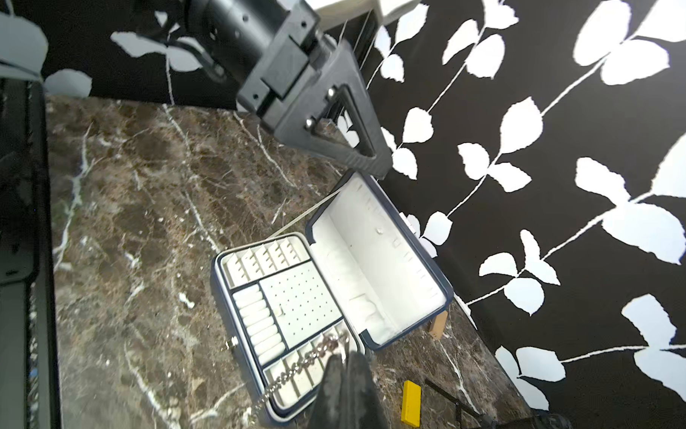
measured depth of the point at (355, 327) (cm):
42
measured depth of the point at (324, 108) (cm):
14
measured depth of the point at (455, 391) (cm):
49
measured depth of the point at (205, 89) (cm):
67
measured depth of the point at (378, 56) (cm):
76
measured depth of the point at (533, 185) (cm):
51
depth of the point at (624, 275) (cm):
43
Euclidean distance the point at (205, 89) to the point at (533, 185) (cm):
80
